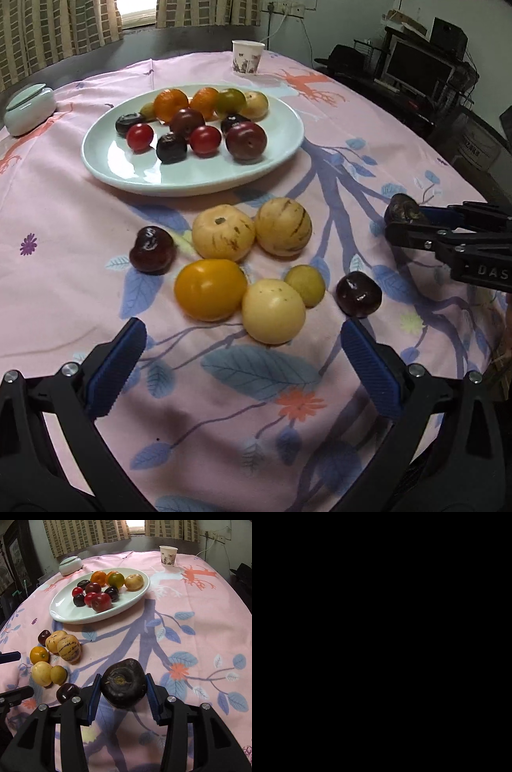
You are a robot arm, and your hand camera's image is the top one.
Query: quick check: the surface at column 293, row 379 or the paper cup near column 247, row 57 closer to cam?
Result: the surface at column 293, row 379
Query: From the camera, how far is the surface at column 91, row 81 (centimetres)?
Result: ~40.9 cm
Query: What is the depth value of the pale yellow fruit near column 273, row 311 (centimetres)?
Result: ~12.5 cm
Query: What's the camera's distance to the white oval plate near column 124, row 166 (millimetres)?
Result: ~214 mm
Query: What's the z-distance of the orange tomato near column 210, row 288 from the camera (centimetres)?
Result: ~12.7 cm
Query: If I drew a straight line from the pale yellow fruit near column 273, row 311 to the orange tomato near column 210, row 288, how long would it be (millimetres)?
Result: ~36 mm
